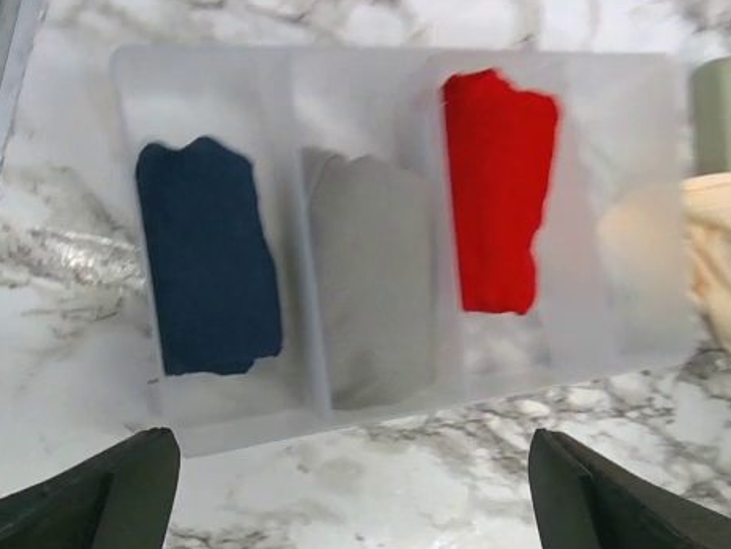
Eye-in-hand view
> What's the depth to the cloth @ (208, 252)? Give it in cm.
28 centimetres
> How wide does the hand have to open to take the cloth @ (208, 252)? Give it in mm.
54 millimetres
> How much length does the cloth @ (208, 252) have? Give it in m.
0.11 metres
